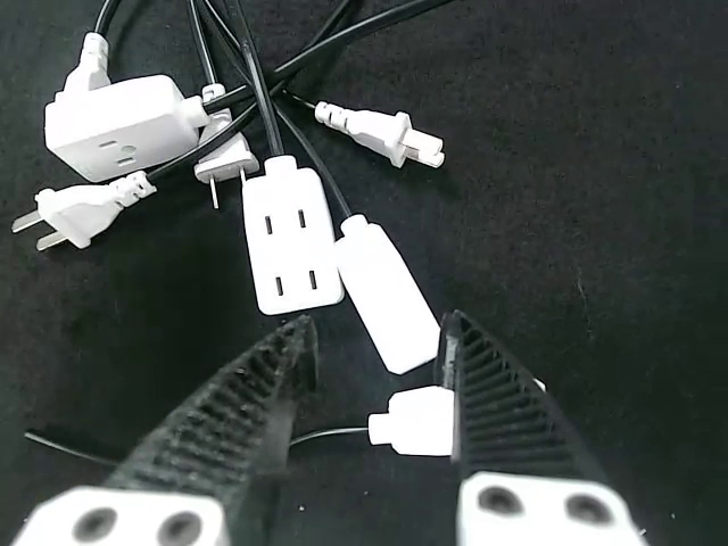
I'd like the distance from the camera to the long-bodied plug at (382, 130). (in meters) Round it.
0.19m.
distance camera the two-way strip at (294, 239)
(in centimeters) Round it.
18cm.
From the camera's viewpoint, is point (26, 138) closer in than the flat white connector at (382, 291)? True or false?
False.
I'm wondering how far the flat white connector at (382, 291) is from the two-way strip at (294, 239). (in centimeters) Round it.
4cm.
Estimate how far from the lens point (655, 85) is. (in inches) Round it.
8in.
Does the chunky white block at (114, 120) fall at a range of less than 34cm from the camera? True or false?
True.
